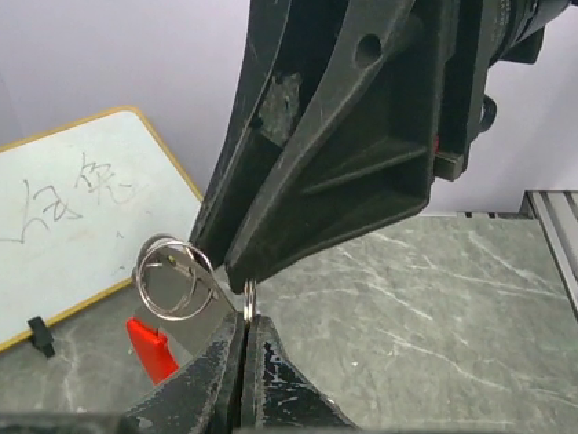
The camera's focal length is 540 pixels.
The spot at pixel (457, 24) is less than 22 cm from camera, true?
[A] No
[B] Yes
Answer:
[B] Yes
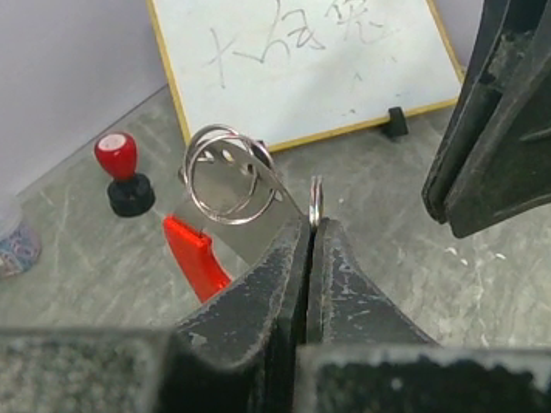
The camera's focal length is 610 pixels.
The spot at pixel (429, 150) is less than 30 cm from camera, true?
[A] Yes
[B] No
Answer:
[B] No
